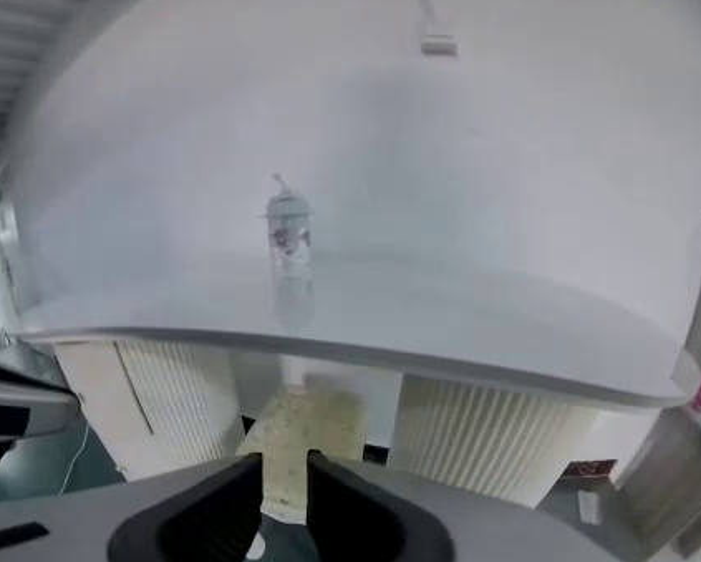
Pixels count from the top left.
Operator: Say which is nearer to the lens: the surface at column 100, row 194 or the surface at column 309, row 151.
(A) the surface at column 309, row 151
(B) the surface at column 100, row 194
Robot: (A) the surface at column 309, row 151
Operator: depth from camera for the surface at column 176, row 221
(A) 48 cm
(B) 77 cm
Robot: (B) 77 cm
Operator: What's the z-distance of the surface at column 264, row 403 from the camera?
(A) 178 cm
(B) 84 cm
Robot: (B) 84 cm
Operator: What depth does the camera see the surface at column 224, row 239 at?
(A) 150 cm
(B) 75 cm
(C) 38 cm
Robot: (B) 75 cm
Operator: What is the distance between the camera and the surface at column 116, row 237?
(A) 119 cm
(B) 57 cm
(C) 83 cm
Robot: (C) 83 cm
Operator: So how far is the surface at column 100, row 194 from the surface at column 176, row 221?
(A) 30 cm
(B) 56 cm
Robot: (B) 56 cm
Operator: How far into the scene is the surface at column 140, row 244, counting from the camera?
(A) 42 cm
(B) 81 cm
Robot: (B) 81 cm
